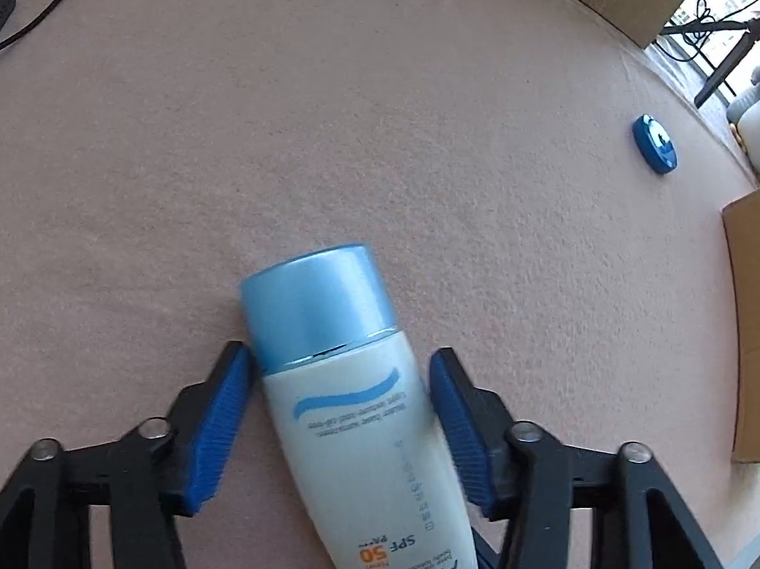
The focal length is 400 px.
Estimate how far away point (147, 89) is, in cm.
14.2
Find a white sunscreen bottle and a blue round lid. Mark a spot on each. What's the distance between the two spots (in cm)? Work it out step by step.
White sunscreen bottle: at (369, 458), depth ≈ 9.5 cm
Blue round lid: at (318, 304), depth ≈ 10.5 cm
Gap across the image ≈ 4.3 cm
Depth gap = 10.5 − 9.5 = 1.0 cm
Total distance = √(gap across the image² + depth gap²) = √(4.3² + 1.0²) = 4.4 cm
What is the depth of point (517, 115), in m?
0.192
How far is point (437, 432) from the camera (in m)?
0.105
